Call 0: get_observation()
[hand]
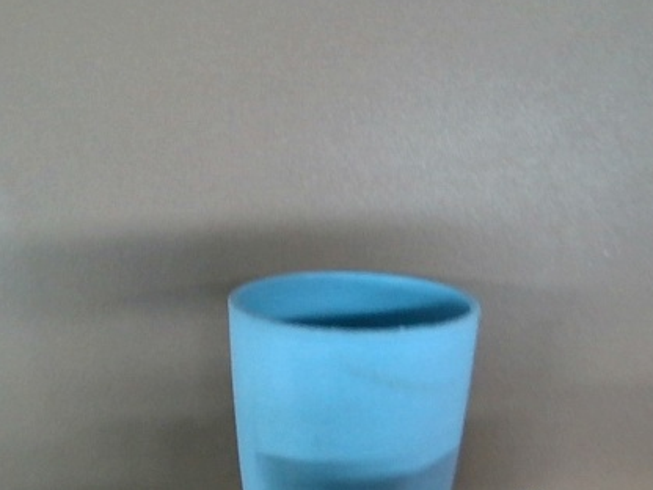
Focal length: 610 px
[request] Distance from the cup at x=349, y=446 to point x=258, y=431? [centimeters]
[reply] 2.9 centimetres
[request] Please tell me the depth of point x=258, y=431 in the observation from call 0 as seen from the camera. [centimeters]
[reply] 17.5 centimetres
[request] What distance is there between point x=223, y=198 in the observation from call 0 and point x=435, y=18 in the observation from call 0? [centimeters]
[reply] 9.9 centimetres
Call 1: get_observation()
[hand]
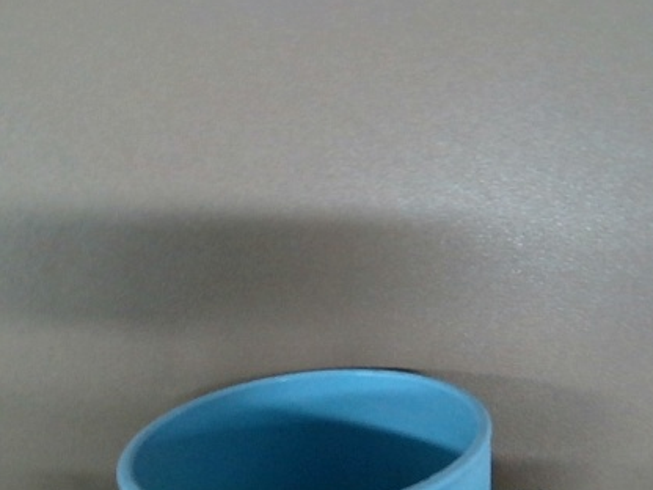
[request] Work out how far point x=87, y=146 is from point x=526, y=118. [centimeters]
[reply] 12.0 centimetres
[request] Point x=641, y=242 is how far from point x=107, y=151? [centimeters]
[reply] 14.8 centimetres
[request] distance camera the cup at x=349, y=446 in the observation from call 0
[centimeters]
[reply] 16.2 centimetres
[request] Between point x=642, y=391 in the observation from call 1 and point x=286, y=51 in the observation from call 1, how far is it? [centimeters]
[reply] 13.5 centimetres
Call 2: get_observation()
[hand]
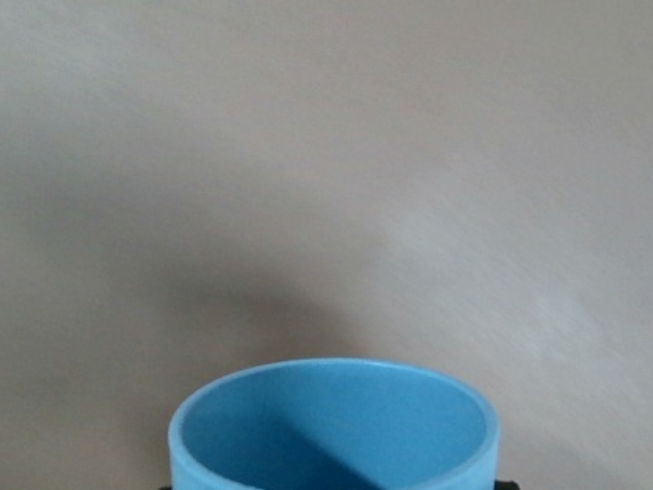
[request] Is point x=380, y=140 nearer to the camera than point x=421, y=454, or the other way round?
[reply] point x=421, y=454
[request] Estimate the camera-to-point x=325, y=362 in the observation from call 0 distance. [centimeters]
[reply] 16.0 centimetres
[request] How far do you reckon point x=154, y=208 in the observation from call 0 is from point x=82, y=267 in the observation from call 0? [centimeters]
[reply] 3.6 centimetres
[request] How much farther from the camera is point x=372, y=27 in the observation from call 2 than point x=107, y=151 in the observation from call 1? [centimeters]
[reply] 10.8 centimetres
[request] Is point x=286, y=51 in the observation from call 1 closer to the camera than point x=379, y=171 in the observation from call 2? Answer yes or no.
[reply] yes
